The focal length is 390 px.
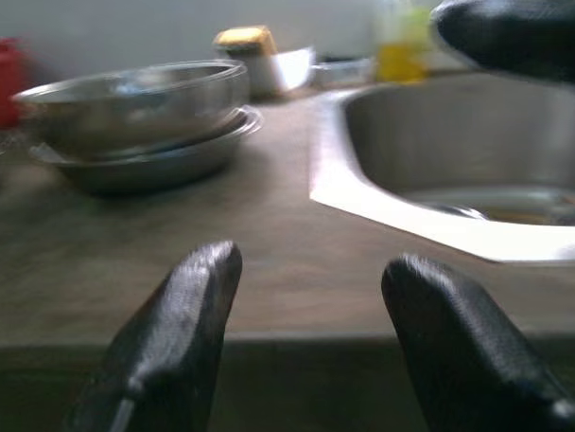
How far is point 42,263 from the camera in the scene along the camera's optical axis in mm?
190

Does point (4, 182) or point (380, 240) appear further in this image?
point (4, 182)

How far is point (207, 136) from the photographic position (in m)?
0.254

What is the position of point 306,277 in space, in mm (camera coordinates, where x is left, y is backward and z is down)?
(-8, -159, 25)

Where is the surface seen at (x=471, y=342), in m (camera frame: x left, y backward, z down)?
(-0.030, -0.063, 0.021)

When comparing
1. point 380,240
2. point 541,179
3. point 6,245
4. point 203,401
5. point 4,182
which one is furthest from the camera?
point 541,179

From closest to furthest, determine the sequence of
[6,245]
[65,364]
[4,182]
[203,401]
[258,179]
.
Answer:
[203,401] < [65,364] < [6,245] < [258,179] < [4,182]

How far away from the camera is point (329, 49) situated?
0.603 m

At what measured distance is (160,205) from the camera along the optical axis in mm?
241

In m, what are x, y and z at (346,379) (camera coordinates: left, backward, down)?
(-0.021, -0.135, 0.058)

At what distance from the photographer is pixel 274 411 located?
0.146m

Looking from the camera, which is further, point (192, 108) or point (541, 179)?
point (541, 179)

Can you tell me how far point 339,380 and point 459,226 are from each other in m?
0.094

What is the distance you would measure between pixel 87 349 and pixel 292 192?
0.141m

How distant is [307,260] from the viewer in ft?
0.558

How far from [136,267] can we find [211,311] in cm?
12.2

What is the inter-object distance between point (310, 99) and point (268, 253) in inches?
14.39

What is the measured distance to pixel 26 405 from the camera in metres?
0.154

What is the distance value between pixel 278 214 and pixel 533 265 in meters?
0.122

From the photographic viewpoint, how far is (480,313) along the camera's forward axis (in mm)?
66

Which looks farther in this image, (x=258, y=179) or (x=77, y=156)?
(x=258, y=179)

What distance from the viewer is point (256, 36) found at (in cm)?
49.0

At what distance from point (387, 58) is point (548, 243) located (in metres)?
0.457
